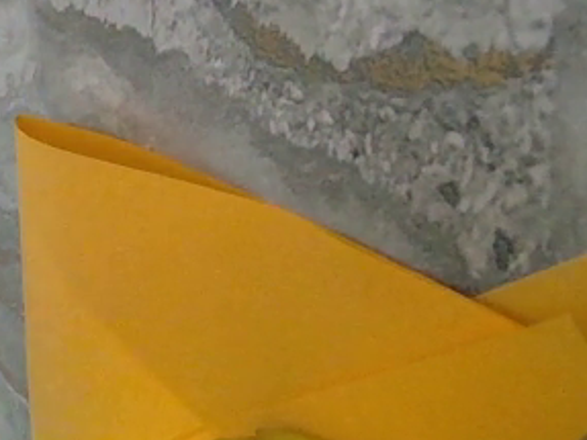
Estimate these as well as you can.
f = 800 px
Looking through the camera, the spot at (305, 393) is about 9 cm away.
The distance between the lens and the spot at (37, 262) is 12 cm.
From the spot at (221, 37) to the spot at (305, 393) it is 4 cm.
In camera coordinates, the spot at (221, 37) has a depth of 9 cm.
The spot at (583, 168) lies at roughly 6 cm from the camera.
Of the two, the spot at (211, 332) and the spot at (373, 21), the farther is the spot at (211, 332).
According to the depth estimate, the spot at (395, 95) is 7 cm from the camera.
